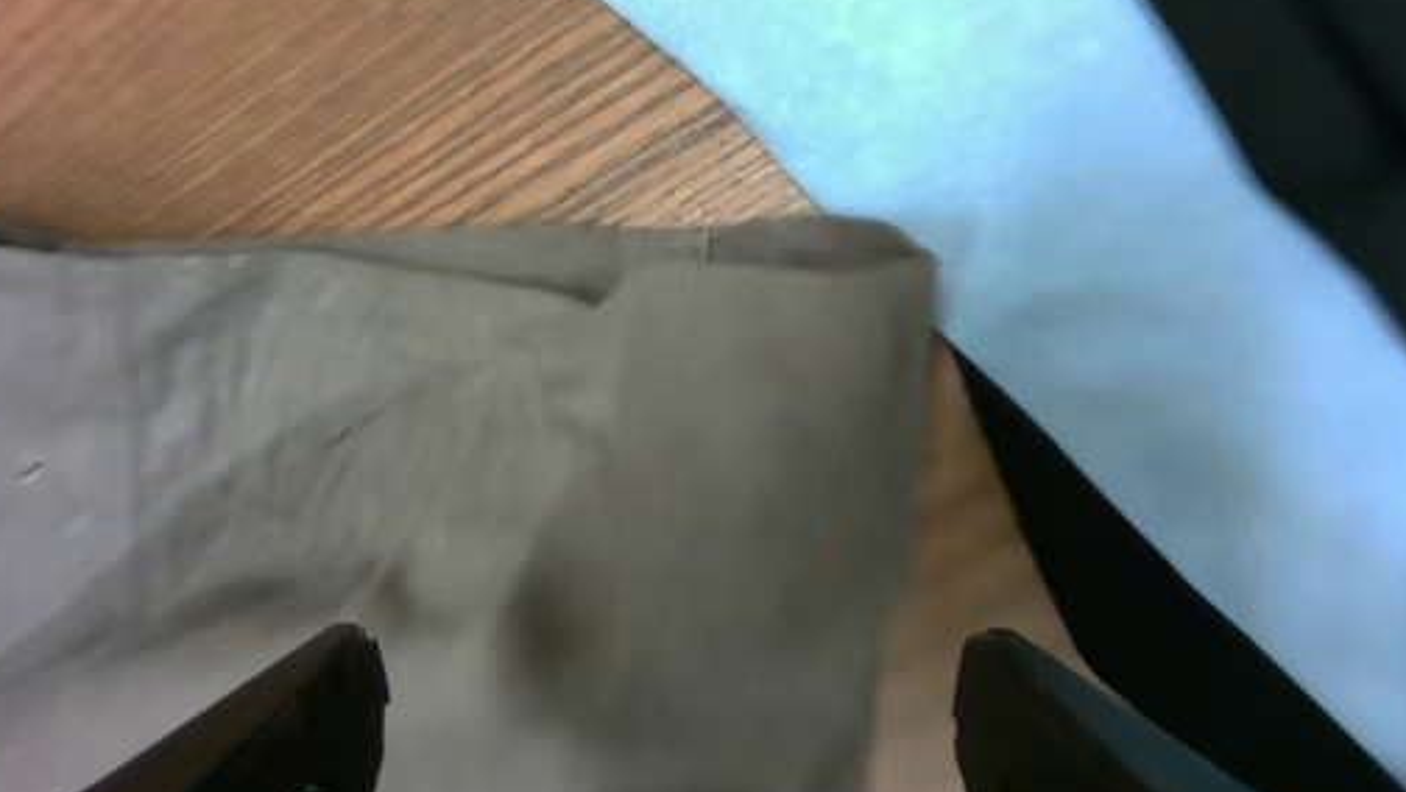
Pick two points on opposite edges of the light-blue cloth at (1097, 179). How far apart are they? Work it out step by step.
Real size ≈ 5.7 cm
Endpoints: (948, 333), (1193, 82)
Size in the image = √((1193 - 948)² + (333 - 82)²) = 351 px
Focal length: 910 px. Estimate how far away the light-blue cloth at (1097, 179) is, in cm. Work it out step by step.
Depth = focal length · real size / size in the image = 910 · 5.7 / 351 = 14.8 cm
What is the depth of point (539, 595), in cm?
18.7
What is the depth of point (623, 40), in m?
0.18
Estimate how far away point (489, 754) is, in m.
0.19
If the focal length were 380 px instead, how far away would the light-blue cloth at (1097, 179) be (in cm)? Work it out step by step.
Depth = focal length · real size / size in the image = 380 · 5.7 / 351 = 6.2 cm
